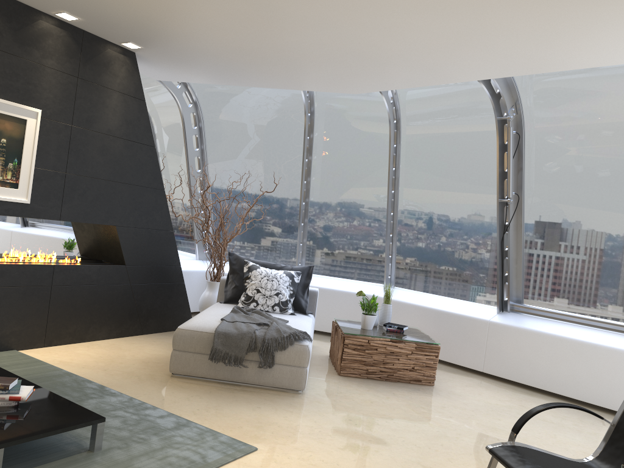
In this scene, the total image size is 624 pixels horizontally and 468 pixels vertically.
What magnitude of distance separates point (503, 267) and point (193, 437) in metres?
4.08

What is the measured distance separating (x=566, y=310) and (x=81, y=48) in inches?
219

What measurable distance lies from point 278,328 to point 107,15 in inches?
116

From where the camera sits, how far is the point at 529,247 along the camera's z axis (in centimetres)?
602

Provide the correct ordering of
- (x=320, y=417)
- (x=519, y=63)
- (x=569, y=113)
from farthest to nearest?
(x=569, y=113) → (x=519, y=63) → (x=320, y=417)

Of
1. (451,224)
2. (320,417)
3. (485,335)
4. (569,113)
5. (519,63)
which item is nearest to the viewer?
(320,417)

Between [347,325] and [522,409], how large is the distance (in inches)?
72.5

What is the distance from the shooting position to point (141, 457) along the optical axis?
2.95 metres

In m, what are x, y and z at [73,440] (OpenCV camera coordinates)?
(-1.35, 1.17, 3.05)

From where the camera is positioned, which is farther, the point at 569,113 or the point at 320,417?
the point at 569,113

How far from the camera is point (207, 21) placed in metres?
4.29

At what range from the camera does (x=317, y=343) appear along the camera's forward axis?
21.7 ft

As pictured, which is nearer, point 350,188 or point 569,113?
point 569,113

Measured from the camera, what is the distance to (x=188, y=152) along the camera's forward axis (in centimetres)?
741

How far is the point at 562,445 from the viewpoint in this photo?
4.06 m

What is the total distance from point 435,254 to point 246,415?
3.85 m

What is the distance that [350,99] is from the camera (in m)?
6.81

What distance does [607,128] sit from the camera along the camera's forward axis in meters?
5.24

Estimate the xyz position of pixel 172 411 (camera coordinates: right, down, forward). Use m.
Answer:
(-0.97, 1.22, 3.73)

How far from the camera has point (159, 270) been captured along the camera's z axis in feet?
19.6

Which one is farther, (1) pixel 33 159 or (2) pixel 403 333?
(2) pixel 403 333

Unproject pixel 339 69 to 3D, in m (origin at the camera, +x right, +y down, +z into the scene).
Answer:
(0.26, -1.55, 5.08)

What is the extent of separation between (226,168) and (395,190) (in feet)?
7.83
